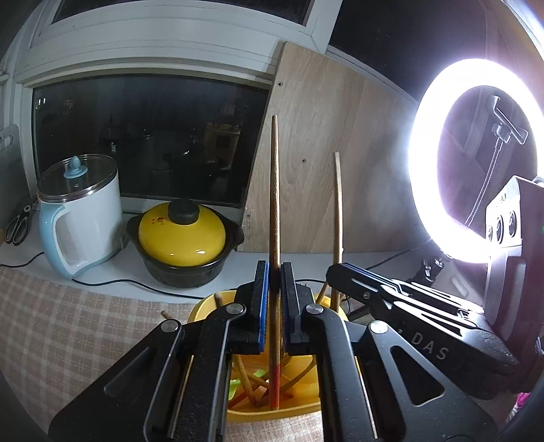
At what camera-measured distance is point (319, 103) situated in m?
0.323

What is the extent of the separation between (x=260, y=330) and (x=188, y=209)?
25.3 cm

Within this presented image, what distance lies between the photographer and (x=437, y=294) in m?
0.112

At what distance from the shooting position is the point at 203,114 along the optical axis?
0.368m

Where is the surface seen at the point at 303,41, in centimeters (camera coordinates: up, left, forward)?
(31.1, -5.4, 27.7)

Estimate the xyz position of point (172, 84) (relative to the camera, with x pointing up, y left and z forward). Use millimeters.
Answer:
(253, 193, 312)

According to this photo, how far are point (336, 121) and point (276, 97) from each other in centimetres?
12.1

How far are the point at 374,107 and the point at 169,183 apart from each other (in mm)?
471

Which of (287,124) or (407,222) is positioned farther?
(407,222)

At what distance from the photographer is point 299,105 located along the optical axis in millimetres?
317

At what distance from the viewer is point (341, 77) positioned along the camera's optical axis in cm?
30.6

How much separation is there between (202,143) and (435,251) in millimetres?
457

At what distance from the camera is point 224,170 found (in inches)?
17.82

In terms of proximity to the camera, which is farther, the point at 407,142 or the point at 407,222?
the point at 407,222

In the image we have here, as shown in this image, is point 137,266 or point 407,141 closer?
point 137,266

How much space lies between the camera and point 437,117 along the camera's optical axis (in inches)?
5.69

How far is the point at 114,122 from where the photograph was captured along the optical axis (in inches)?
12.34

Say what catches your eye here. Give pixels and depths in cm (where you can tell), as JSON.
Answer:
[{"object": "wooden board", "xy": [326, 153], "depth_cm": 37.2}, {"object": "yellow-lidded black pot", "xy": [184, 235], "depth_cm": 27.6}, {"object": "lit ring light", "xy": [476, 160]}, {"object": "dark wooden chopstick", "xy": [274, 190]}, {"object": "yellow utensil holder", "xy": [211, 306]}]
